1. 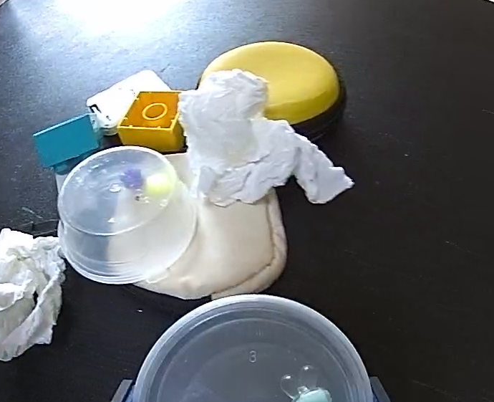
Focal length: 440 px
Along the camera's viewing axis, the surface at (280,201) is 20.8 cm out.
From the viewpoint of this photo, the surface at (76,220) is 16.0 cm away.
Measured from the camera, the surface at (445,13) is 31.8 cm away.
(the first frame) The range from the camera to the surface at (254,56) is 23.5 cm.
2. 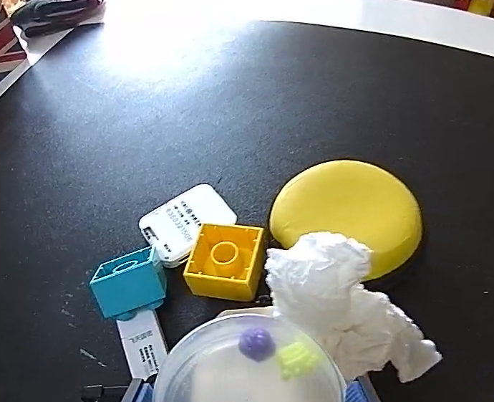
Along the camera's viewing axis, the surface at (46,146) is 32.8 cm out.
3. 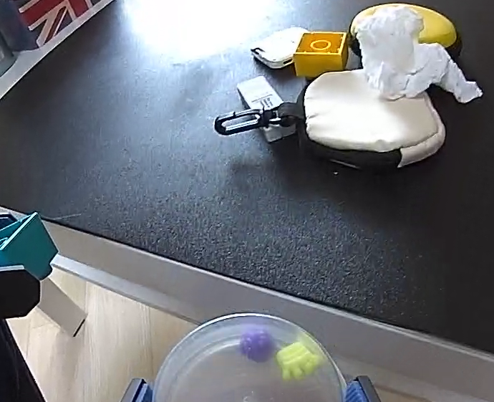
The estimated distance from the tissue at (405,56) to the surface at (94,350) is 68.2 cm.
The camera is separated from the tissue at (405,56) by 22.8 cm.
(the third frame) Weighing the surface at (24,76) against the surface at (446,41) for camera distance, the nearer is the surface at (446,41).
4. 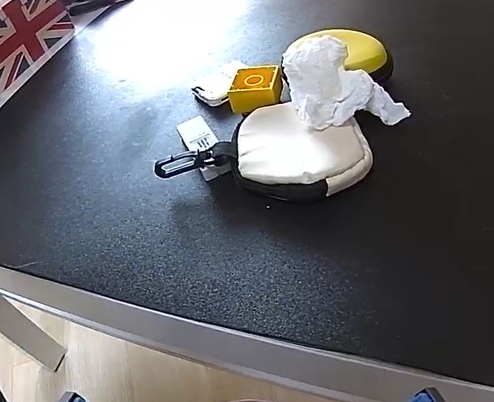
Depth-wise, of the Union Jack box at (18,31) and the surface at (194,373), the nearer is the Union Jack box at (18,31).
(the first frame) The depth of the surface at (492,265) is 17.8 cm.
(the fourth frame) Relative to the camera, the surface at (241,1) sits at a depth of 47.6 cm.
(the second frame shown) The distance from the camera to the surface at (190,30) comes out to 41.7 cm.
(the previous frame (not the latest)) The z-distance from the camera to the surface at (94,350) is 70.3 cm.
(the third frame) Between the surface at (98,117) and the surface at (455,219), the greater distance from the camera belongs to the surface at (98,117).
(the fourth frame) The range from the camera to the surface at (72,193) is 29.9 cm.
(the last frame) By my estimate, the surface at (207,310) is 20.8 cm from the camera.
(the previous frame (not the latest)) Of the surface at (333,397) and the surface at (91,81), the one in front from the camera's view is the surface at (333,397).
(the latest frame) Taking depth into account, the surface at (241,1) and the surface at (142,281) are 37.4 cm apart.
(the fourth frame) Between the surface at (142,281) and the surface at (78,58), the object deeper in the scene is the surface at (78,58).
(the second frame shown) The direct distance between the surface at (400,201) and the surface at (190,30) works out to 30.3 cm.
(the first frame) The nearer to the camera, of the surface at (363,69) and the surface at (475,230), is the surface at (475,230).
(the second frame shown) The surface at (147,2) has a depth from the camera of 49.4 cm.
